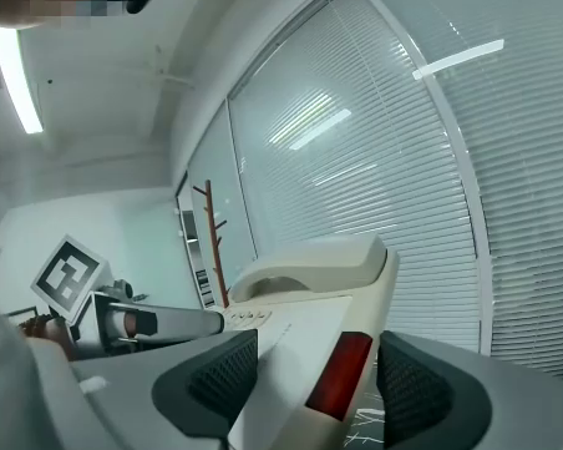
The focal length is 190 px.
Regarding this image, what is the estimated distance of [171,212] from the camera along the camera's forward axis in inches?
118.92

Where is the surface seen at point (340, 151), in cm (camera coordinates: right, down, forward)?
(20.2, -26.7, 63.2)

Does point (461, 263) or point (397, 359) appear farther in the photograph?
point (461, 263)

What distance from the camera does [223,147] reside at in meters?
1.360

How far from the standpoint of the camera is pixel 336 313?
0.302 ft

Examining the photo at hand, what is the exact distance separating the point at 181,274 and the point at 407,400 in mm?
3396

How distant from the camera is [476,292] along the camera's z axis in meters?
0.321

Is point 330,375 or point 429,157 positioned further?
point 429,157

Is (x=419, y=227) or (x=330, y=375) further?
(x=419, y=227)

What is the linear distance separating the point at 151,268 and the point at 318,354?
3.353 meters

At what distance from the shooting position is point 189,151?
80.81 inches

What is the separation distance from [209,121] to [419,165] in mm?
1678

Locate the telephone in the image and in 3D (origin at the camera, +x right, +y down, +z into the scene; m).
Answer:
(299,360), at (0.006, 0.069, 0.082)

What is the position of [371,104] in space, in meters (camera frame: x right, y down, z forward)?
(0.273, -0.405, 0.518)

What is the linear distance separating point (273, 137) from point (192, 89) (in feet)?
6.150

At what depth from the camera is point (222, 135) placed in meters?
1.377

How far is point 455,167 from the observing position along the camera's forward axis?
1.166ft

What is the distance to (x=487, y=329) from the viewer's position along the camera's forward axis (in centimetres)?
27.1
